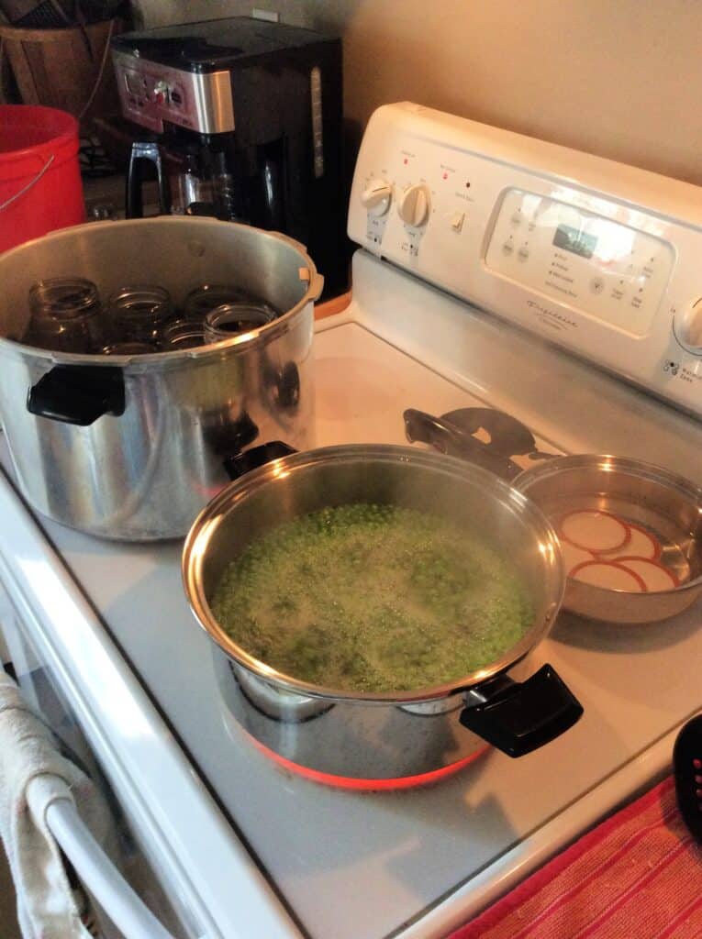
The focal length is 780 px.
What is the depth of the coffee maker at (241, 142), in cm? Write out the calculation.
Edge pixels: (323, 33), (323, 297)
Physical size ≈ 32.7 cm
Size in the image = 297 - 33 = 264 px
Distance = focal length * physical size / size in the image = 780 * 32.7 / 264 = 96.6 cm
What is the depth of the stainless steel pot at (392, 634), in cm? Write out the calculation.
Edge pixels: (184, 595), (563, 595)
Physical size ≈ 23.1 cm
Size in the image = 563 - 184 = 379 px
Distance = focal length * physical size / size in the image = 780 * 23.1 / 379 = 47.5 cm
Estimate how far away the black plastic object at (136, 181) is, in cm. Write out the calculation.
Edge pixels: (141, 141), (141, 218)
Physical size ≈ 9.8 cm
Size in the image = 218 - 141 = 77 px
Distance = focal length * physical size / size in the image = 780 * 9.8 / 77 = 99.3 cm
